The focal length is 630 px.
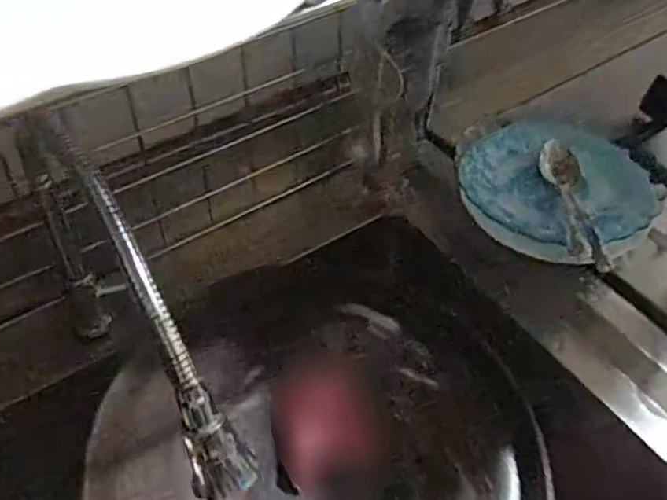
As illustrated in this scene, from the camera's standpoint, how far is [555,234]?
633 millimetres

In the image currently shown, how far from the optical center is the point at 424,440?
20.31 inches

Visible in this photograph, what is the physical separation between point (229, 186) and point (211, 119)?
7.8cm

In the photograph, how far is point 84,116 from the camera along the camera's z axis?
0.50 m

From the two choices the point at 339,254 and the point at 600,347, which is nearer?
the point at 600,347

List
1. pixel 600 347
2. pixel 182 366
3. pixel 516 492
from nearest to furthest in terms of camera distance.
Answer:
pixel 182 366
pixel 516 492
pixel 600 347

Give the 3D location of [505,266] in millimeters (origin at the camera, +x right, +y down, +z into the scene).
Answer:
(179, 18, 657)

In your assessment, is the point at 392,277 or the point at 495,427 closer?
the point at 495,427

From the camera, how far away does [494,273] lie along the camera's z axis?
0.66 metres

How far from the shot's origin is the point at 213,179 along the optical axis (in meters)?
0.62

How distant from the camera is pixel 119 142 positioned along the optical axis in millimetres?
526

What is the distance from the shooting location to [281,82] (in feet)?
1.96

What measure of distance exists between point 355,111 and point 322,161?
6.1 cm

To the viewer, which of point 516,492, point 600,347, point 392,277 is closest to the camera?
point 516,492

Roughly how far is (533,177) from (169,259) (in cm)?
41.2

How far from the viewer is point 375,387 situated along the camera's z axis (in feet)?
1.76

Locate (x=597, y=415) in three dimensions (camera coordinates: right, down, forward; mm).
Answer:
(245, 154, 586)

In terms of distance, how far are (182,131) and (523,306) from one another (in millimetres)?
376

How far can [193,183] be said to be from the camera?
613mm

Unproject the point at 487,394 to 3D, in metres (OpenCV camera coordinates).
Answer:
(0.128, 0.120, 0.525)

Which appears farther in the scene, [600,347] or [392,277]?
[392,277]

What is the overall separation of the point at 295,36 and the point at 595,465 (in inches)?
18.78

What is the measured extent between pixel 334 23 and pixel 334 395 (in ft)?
1.13
